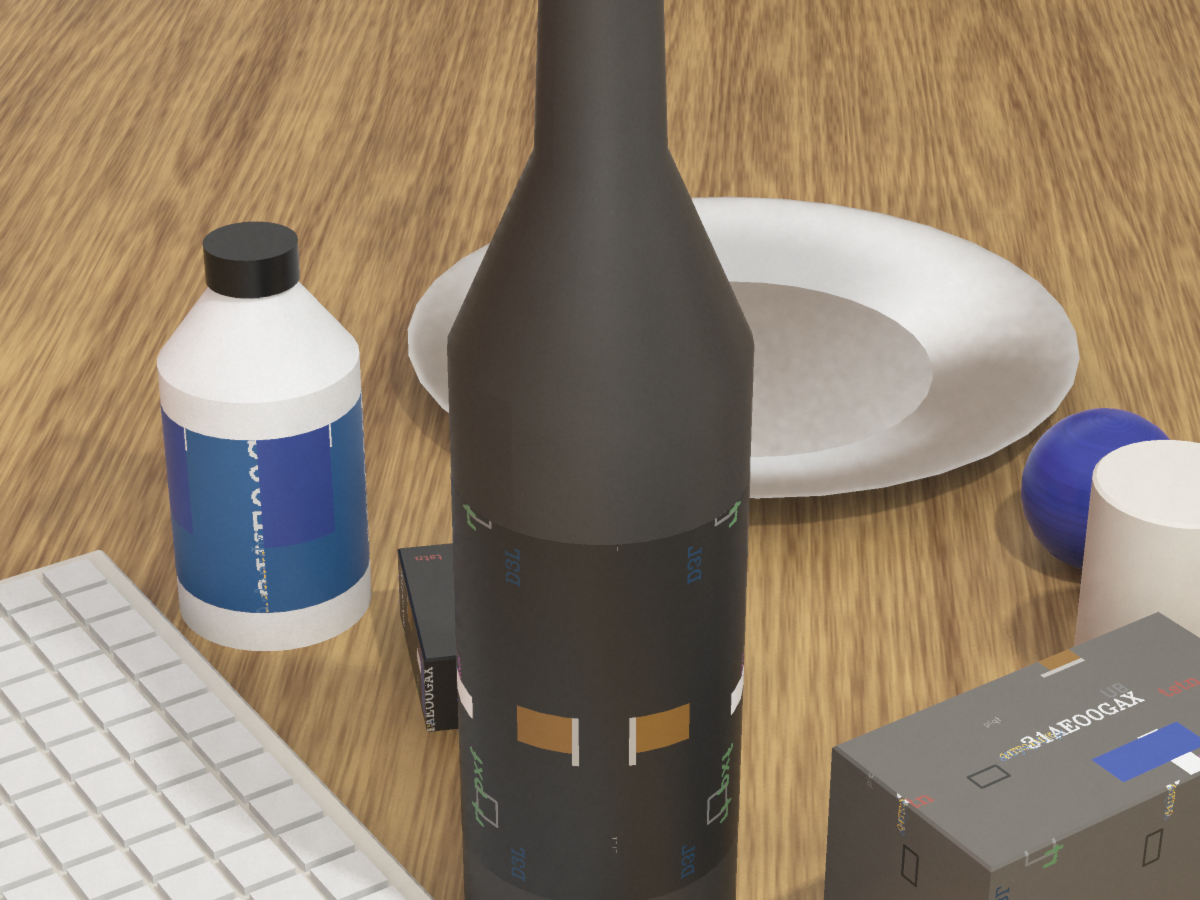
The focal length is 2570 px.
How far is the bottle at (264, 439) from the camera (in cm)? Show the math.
True size ≈ 14.1 cm
Edges: (246, 222), (283, 649)
Size in pixels = √((283 - 246)² + (649 - 222)²) = 429 px
Depth = focal length · true size / size in pixels = 2570 · 14.1 / 429 = 84.5 cm
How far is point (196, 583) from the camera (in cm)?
84.7
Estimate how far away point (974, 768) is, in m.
0.662
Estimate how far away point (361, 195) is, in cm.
117.9
